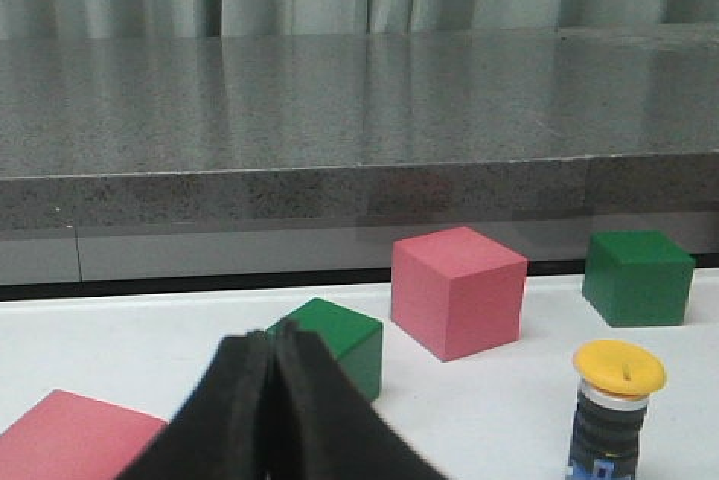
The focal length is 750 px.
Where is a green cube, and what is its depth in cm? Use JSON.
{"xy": [639, 273], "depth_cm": 49.1}
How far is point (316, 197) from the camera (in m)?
0.54
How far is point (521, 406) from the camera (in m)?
0.43
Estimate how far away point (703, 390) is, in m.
0.44
